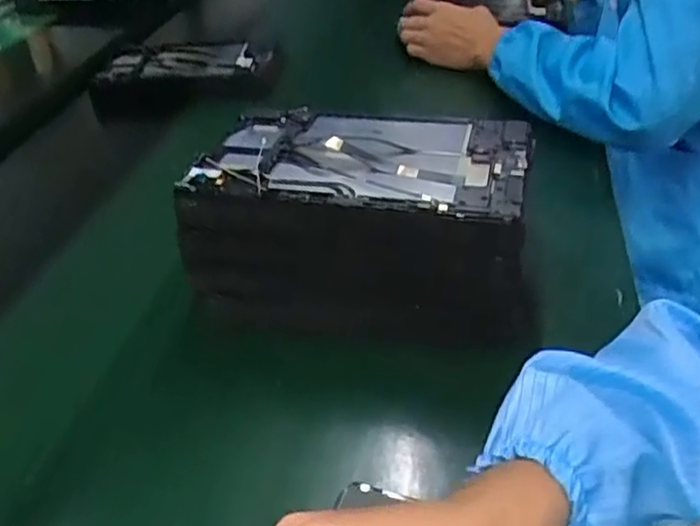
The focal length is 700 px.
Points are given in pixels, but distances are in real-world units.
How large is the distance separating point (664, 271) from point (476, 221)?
52.0 centimetres

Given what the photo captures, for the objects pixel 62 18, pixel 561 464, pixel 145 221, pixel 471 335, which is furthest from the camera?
pixel 62 18

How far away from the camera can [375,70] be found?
100.6 cm

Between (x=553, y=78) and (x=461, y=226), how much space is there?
14.35 inches

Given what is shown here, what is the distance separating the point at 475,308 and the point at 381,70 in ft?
1.92

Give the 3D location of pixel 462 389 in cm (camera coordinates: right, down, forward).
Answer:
(8.9, 10.0, 55.2)

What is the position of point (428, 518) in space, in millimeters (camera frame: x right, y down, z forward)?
(30, 98, 268)

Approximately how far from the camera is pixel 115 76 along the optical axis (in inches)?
37.74

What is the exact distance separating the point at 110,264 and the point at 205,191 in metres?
0.42

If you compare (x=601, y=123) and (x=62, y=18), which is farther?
(x=62, y=18)

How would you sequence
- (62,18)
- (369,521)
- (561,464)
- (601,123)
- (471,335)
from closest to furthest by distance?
(369,521) < (561,464) < (471,335) < (601,123) < (62,18)

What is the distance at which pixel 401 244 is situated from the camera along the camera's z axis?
18.66 inches

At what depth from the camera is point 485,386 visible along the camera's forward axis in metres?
0.55

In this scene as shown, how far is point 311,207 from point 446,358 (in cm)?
16.4

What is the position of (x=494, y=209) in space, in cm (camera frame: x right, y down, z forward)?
(9.2, -3.4, 44.8)

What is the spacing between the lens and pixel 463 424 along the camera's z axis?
1.851ft

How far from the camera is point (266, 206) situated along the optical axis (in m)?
0.48

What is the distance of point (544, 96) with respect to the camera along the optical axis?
77.8 centimetres

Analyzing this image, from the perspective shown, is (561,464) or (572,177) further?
(572,177)

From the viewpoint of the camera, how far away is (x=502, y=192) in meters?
0.47

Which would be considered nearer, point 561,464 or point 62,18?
point 561,464

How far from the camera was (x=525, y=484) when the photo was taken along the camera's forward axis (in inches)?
11.49

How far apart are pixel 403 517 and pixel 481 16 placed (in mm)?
774
